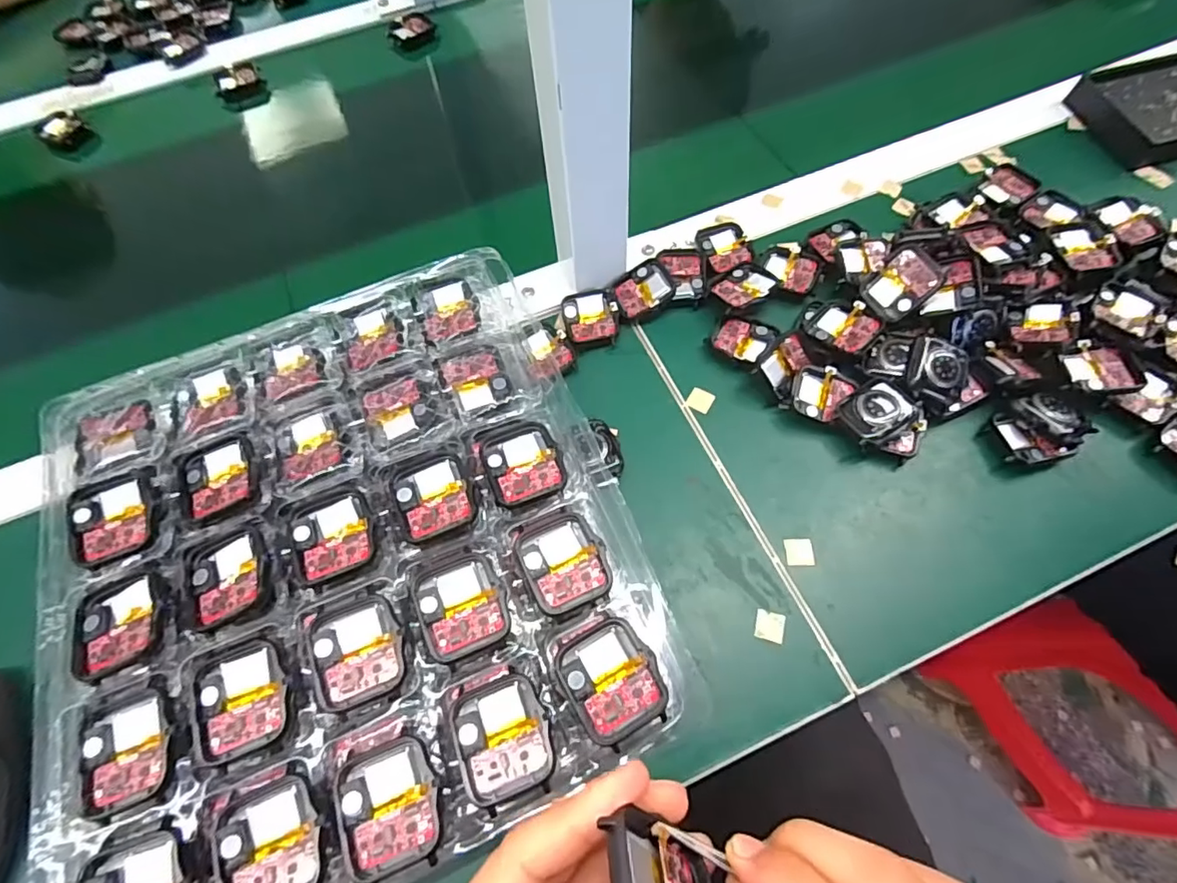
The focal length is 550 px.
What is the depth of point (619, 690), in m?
0.230
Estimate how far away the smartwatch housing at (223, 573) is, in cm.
25.7
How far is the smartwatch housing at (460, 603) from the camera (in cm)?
25.2
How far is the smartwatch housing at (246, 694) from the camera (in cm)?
23.6
